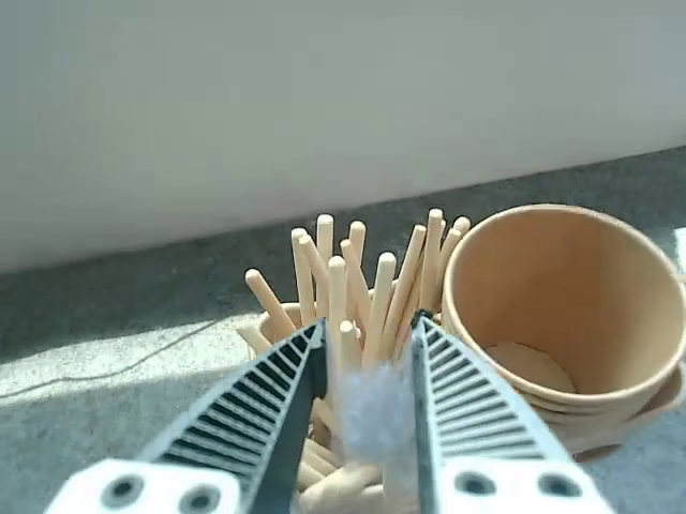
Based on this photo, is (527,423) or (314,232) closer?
(527,423)

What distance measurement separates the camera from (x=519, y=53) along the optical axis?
1.254ft

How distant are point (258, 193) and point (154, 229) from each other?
10.1 centimetres

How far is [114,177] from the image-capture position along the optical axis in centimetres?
39.3

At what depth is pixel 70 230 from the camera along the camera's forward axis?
1.389 ft

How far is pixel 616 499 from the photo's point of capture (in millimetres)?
284

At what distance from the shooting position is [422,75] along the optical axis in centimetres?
38.0

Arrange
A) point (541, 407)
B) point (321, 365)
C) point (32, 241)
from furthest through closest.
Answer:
point (32, 241)
point (541, 407)
point (321, 365)

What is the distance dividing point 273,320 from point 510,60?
0.309 meters

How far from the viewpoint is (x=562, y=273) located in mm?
191

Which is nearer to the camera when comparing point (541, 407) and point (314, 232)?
point (541, 407)

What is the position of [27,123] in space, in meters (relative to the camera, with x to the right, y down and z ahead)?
(-0.225, -0.096, 0.346)

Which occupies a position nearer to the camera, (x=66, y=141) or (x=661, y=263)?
(x=661, y=263)

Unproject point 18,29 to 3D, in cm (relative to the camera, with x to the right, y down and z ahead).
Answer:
(-20.0, -14.1, 29.8)

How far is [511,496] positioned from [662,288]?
12.0cm

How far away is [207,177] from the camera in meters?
0.411

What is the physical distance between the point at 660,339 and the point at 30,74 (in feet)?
1.245

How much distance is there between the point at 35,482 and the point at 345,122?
33.7 centimetres

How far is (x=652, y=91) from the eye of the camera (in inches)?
17.32

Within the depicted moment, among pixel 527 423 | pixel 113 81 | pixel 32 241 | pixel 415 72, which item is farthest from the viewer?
pixel 32 241

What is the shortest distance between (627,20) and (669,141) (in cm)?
17.3

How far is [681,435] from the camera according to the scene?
305mm

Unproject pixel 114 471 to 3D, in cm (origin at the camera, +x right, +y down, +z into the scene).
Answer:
(-3.6, 3.3, 7.6)
